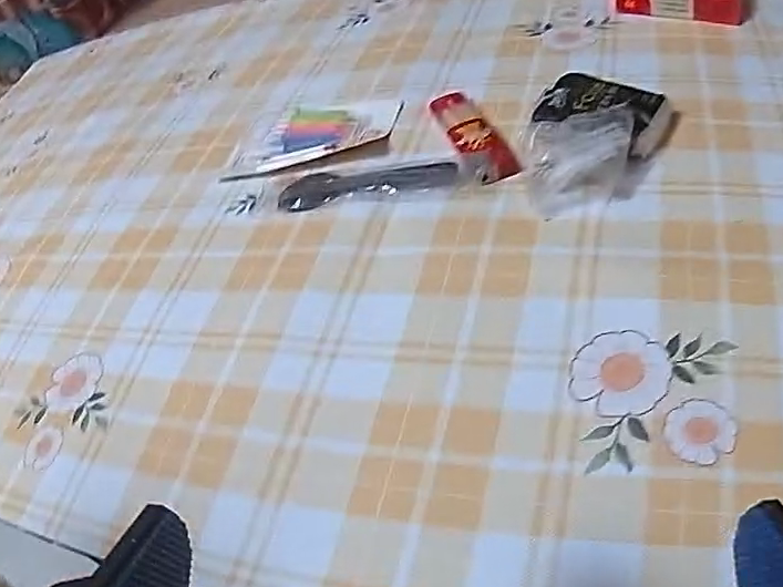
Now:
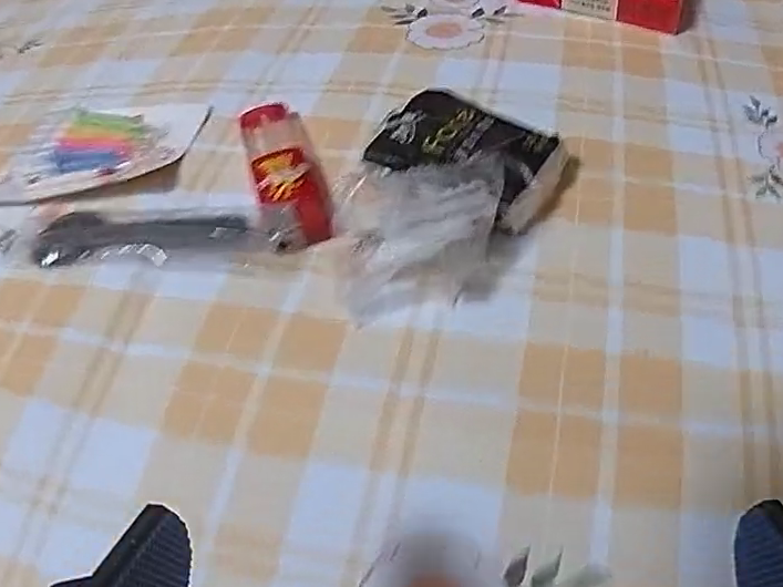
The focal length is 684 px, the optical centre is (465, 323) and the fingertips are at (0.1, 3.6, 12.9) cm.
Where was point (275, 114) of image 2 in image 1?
[457, 99]
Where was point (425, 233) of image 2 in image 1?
[587, 155]
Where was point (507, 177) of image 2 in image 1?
[635, 120]
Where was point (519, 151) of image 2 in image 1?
[639, 104]
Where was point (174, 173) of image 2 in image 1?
[385, 144]
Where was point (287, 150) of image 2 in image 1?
[473, 120]
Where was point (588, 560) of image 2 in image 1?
[720, 337]
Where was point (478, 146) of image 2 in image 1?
[612, 103]
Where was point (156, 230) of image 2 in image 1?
[386, 176]
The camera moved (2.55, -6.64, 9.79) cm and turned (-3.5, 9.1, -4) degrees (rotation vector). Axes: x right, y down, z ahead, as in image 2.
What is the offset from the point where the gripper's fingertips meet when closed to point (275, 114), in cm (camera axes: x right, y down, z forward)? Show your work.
Match in image 1: (457, 99)
Lens distortion: too large to triangulate
Depth ≈ 27.3 cm
Right of the camera ≈ -8.1 cm
Down from the camera ≈ -8.9 cm
From the fingertips = (right, down, depth) - fingertips = (-8.1, -8.9, 27.3) - (0.1, 3.6, 12.9) = (-8.2, -12.5, 14.4) cm
Would the fingertips close on that exact spot? no
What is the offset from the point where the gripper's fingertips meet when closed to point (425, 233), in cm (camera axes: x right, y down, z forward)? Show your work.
Match in image 1: (587, 155)
Lens distortion: small
Corrected for the turn = (587, 155) rotated by (3.5, -9.1, 4) degrees = (491, 118)
Disparity in y = 118 - 233 = -115 px
Pixels from centre = 118 - 323 = -205 px
Depth = (focal length * move down - pixels from centre * move ahead) / disparity = (684 * (-6.64) - (-205) * 9.79) / (-115) = (-4541.76 - (-2006.95)) / (-115) = -2534.81 / (-115) = 22.0 cm
Right of the camera = (x - centre x) * depth / focal length = (425 - 465) * 22.0 / 684 = -1.3 cm
Down from the camera = (y - centre y) * depth / focal length = (233 - 323) * 22.0 / 684 = -2.9 cm
From the fingertips = (right, down, depth) - fingertips = (-1.3, -2.9, 22.0) - (0.1, 3.6, 12.9) = (-1.4, -6.5, 9.1) cm
Would the fingertips close on that exact spot? no
